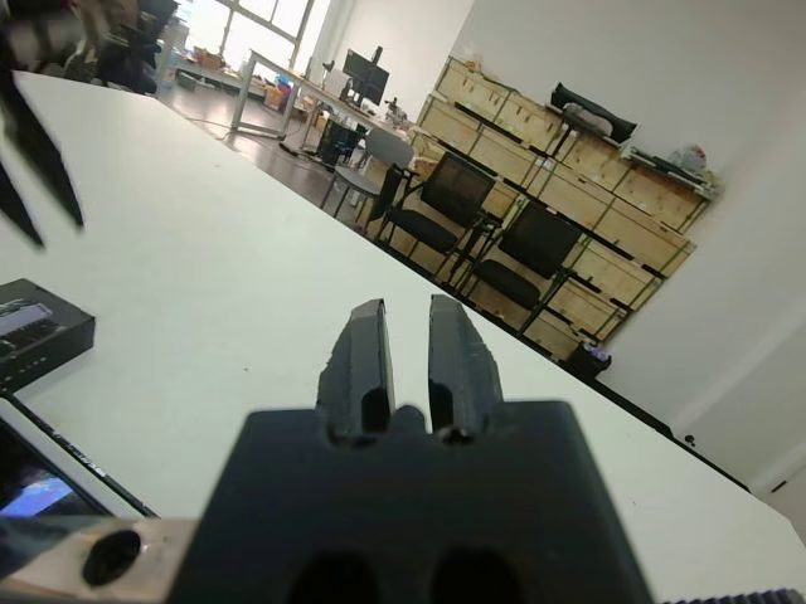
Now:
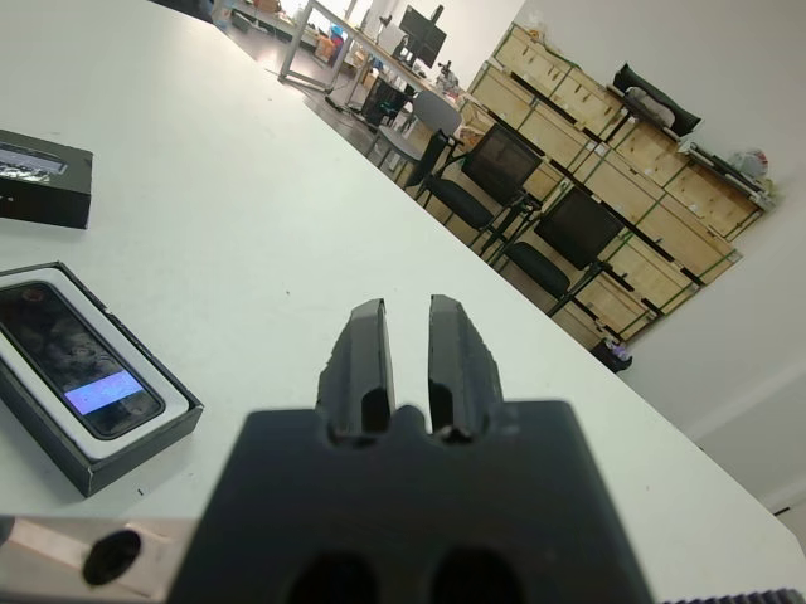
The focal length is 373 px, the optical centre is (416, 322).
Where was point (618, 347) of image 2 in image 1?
[597, 348]
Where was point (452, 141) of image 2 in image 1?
[408, 173]
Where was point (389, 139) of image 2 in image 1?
[346, 177]
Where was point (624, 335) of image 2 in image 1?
[599, 336]
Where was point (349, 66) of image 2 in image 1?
[299, 111]
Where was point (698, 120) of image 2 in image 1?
[634, 125]
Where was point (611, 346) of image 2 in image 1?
[589, 348]
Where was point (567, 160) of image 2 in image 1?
[519, 177]
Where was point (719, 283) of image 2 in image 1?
[679, 275]
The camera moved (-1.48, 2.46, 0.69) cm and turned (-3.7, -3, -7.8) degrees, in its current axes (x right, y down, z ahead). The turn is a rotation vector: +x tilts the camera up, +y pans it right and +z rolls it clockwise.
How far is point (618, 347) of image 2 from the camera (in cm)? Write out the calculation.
Match in image 1: (597, 348)
Lens distortion: small
With the camera's turn undone = (597, 348) rotated by (3.7, 3, 7.8) degrees = (617, 351)
Shift in y = 351 − 347 = 4 px, too small to triangulate
Estimated depth ≈ 272.8 cm
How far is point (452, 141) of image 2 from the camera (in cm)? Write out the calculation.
Match in image 1: (408, 173)
Lens distortion: small
With the camera's turn undone = (408, 173) rotated by (3.7, 3, 7.8) degrees = (450, 146)
Shift in y = 146 − 141 = 5 px, too small to triangulate
Estimated depth ≈ 268.3 cm
